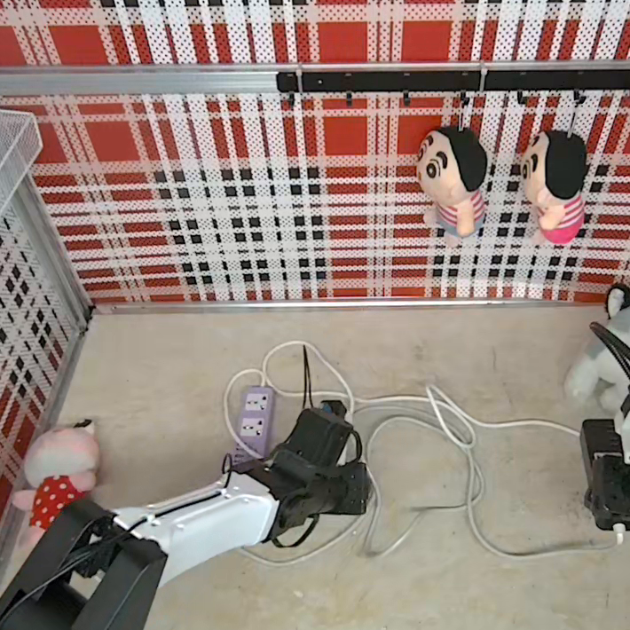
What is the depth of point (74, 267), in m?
1.20
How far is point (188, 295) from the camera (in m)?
1.28
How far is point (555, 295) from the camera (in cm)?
128.2
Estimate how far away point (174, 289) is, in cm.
126.7
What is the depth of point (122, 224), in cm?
113.9
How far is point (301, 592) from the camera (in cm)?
88.8
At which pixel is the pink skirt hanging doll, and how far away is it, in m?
(555, 167), 0.949 m
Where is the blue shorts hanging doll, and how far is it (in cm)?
(452, 161), 92.5 cm
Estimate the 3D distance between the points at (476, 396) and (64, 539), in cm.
75.0
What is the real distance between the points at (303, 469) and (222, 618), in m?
0.29
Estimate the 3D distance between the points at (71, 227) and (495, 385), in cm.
78.6
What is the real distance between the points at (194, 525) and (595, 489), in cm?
45.6
